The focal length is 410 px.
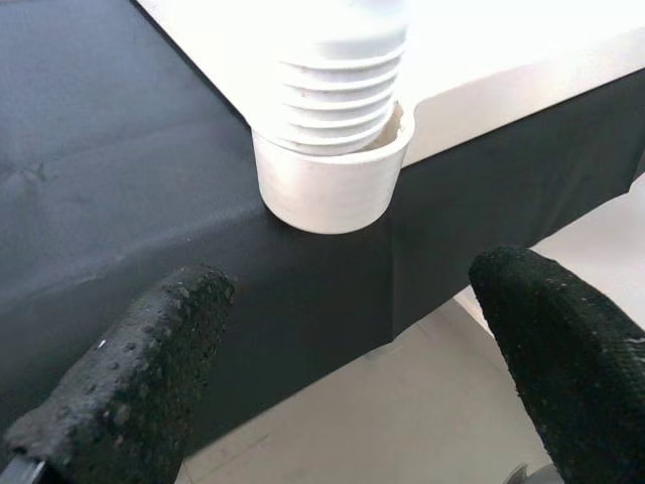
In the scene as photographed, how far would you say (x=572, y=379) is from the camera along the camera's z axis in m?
0.068

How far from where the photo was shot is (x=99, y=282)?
153mm

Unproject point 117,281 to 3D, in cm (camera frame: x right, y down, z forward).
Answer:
(-8.0, 1.6, 15.6)

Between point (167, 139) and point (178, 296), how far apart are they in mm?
150

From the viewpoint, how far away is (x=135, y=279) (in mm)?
159

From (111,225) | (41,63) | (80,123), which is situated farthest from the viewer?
(41,63)

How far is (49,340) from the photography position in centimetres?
14.6

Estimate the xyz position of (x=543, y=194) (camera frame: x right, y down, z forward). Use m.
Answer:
(0.149, -0.031, 0.283)

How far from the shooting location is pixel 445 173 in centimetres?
21.2

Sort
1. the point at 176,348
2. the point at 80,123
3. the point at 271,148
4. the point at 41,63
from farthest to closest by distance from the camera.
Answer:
the point at 41,63 > the point at 80,123 > the point at 271,148 > the point at 176,348

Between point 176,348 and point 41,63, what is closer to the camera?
point 176,348

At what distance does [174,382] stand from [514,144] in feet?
0.739

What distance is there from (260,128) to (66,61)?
0.636 ft

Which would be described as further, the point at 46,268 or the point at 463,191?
the point at 463,191

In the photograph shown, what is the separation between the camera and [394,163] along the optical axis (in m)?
0.149

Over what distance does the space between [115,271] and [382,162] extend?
0.108 m

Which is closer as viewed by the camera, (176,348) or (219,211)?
(176,348)

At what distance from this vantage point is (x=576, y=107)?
249 millimetres

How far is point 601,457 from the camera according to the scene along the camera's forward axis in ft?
0.204

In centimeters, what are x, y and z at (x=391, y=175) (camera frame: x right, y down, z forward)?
(2.4, -2.4, 15.4)

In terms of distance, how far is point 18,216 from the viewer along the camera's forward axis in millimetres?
166

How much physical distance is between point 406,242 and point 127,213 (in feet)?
0.446

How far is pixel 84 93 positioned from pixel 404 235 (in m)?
0.194
